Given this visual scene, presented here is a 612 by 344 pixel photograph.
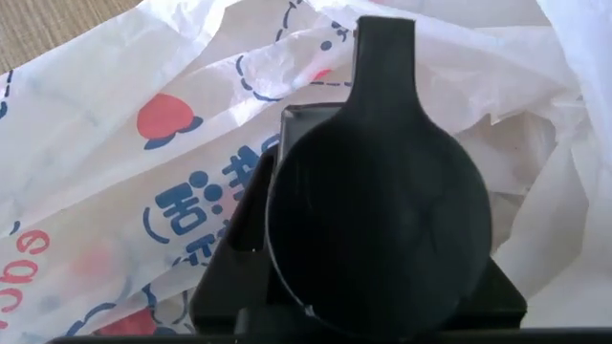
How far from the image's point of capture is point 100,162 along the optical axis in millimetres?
143

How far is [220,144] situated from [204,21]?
0.060 metres

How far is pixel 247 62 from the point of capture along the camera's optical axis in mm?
159

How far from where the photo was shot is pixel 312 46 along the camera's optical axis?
0.523 feet

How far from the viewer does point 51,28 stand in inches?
5.90

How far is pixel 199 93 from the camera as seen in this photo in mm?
160

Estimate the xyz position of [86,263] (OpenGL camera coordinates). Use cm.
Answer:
(-10.0, -4.3, -14.2)

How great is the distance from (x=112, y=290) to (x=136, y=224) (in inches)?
1.27

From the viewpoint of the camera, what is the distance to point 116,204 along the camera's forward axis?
0.146 m

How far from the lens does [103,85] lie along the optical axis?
14.1cm

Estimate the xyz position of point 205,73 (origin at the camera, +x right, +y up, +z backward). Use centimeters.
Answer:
(-5.1, 5.0, -16.0)

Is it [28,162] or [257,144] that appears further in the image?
[257,144]

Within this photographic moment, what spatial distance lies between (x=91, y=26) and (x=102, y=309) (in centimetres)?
13.5

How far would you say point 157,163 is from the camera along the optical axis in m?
0.153

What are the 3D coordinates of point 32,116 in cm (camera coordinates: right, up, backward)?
(-10.5, 2.1, -12.0)

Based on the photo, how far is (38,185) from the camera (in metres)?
0.128

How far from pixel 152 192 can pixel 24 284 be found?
0.212 feet

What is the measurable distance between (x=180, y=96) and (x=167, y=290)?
9.6 centimetres
